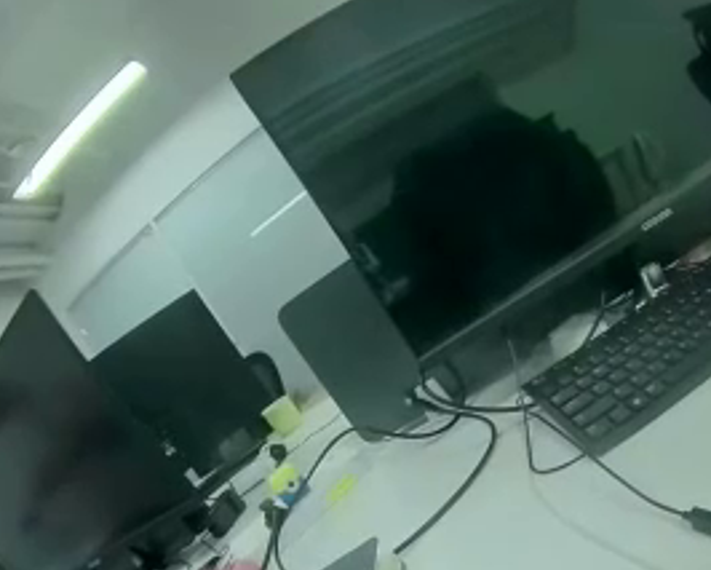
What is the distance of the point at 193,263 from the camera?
3.34 m

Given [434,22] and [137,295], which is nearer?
[434,22]

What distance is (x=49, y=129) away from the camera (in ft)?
10.35

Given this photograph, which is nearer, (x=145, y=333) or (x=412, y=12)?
(x=412, y=12)

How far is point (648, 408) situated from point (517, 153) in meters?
0.27

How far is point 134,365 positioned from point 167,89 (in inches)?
125.15

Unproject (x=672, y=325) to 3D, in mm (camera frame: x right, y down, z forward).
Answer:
(306, 24, 337)

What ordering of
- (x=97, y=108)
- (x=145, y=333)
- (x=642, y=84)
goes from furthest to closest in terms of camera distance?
(x=97, y=108), (x=145, y=333), (x=642, y=84)

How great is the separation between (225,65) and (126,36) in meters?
0.87

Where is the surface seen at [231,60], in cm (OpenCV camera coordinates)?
(-100.7, -188.7, 326.4)

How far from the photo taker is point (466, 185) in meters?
0.41

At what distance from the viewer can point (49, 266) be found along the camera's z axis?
11.549 feet

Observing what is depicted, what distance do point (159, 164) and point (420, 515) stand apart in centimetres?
370.0

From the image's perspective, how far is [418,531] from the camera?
31.9 centimetres

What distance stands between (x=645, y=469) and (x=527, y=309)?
20.8cm

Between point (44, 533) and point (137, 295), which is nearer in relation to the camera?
point (44, 533)

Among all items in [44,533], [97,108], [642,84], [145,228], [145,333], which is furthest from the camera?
[145,228]

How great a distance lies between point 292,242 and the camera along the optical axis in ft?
10.63

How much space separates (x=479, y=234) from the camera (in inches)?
16.13

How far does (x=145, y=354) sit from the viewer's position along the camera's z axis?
1.00 meters

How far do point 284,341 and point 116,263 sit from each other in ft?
5.62

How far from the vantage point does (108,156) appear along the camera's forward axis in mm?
3408

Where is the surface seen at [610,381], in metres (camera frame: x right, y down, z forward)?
(0.229, 0.077, 0.321)
